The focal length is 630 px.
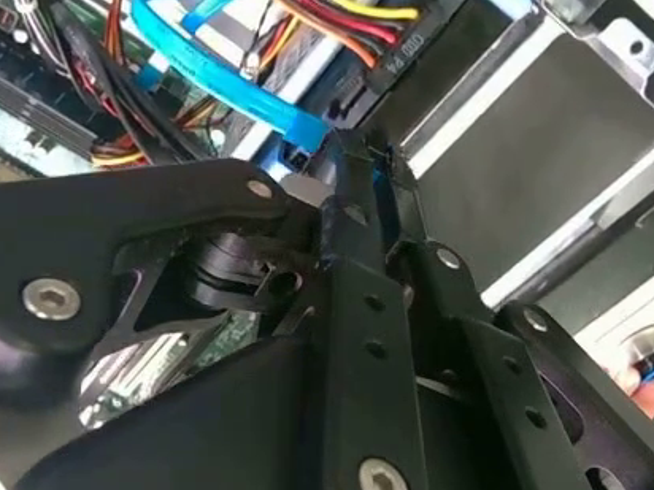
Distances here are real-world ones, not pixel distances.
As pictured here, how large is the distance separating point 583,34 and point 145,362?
0.335 metres

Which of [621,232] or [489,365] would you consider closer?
[489,365]

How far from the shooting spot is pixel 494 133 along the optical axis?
27.4 centimetres

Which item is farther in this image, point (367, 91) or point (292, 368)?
point (367, 91)

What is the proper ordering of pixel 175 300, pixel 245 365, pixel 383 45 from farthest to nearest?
1. pixel 383 45
2. pixel 175 300
3. pixel 245 365

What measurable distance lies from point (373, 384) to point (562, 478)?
25 mm

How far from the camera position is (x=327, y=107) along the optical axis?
0.168 m

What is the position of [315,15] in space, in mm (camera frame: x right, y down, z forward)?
(-3, -56, 149)

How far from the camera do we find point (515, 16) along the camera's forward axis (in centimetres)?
14.2

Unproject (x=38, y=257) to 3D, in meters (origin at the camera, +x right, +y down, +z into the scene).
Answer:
(-0.034, 0.001, 0.073)

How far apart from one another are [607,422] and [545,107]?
17.2cm

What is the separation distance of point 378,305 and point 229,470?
1.35 inches

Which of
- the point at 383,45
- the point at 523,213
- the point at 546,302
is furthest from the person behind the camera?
the point at 523,213

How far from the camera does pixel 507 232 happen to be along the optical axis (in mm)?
229

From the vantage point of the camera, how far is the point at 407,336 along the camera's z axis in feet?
0.287

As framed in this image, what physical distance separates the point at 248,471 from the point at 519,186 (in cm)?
19.3

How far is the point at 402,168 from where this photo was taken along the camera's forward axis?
0.153m

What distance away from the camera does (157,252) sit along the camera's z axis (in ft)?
0.303

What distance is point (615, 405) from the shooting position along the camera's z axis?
0.104m

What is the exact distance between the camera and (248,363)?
0.079 meters

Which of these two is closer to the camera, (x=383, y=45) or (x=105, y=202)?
(x=105, y=202)

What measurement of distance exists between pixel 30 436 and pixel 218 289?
45mm

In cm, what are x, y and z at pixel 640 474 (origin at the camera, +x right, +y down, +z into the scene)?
(4.7, 3.4, 9.6)
